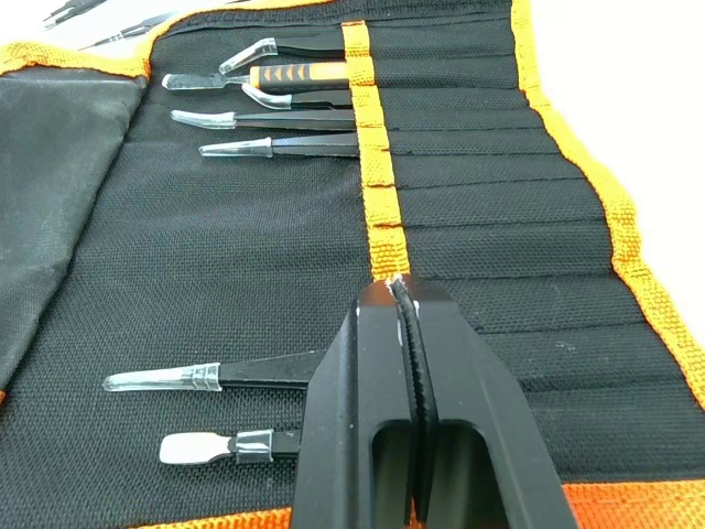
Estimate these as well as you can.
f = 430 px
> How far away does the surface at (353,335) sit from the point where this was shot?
~2.9 inches.
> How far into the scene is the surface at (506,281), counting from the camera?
~4.5 inches.
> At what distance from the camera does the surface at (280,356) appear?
~4.0 inches.
